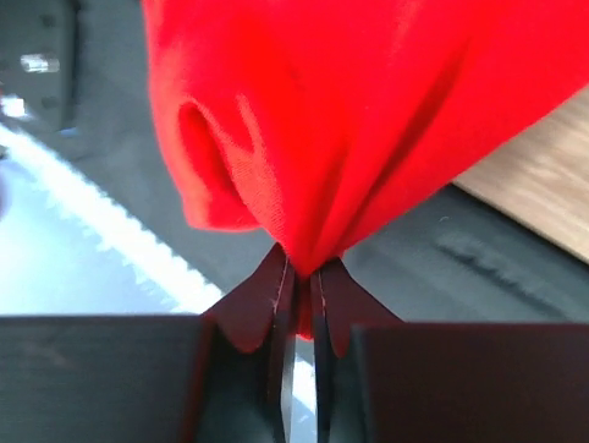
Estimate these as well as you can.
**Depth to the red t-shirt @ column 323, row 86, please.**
around 13.4 cm

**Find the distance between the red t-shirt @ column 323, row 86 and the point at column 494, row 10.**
around 4.8 cm

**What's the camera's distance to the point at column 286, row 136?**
around 13.1 cm

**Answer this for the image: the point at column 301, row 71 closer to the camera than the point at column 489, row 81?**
no

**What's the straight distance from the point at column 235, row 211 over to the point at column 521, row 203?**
around 8.5 cm

